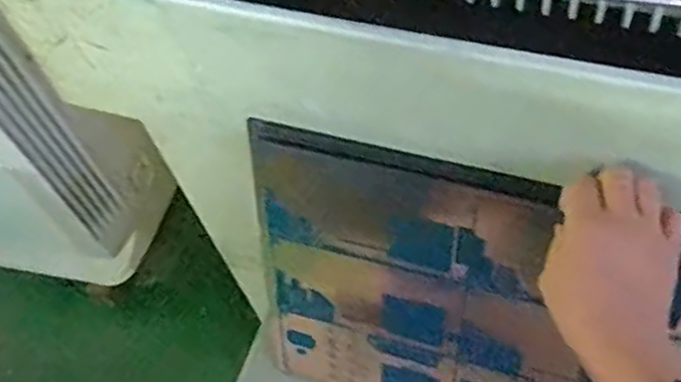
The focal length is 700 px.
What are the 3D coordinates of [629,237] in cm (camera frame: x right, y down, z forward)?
(20.4, 3.3, 48.4)

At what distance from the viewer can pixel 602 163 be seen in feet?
1.724

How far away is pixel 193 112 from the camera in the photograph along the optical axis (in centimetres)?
69.4

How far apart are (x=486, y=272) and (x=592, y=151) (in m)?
0.174

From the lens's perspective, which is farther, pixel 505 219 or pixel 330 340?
pixel 330 340

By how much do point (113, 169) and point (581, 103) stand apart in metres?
1.095

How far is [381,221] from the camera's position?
2.241ft

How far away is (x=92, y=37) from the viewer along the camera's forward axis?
64.7 centimetres

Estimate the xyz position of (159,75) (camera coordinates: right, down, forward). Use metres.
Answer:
(-0.170, -0.111, 0.666)

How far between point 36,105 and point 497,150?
94.1 cm

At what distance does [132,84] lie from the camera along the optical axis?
0.696m

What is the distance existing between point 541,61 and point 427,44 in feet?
0.280

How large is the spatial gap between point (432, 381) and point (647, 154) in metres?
0.407

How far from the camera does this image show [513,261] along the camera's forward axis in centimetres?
62.9

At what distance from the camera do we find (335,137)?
25.33 inches

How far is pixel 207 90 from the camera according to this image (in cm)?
66.0

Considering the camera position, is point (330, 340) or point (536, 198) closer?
point (536, 198)

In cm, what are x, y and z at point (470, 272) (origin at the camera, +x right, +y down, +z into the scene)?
(12.4, 7.5, 66.1)

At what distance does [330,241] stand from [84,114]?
2.531ft

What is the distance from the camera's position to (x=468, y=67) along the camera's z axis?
510 millimetres
